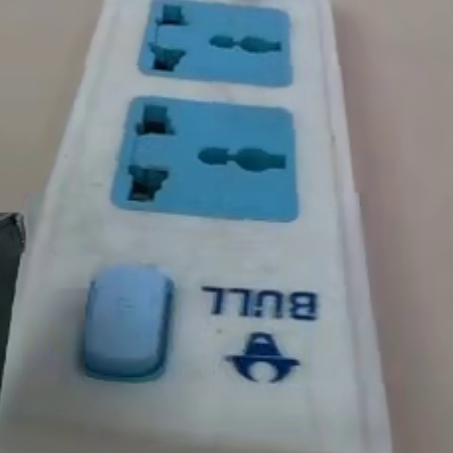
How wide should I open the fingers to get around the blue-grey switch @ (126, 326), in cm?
1.2 cm

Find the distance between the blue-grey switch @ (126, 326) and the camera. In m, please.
0.112 m

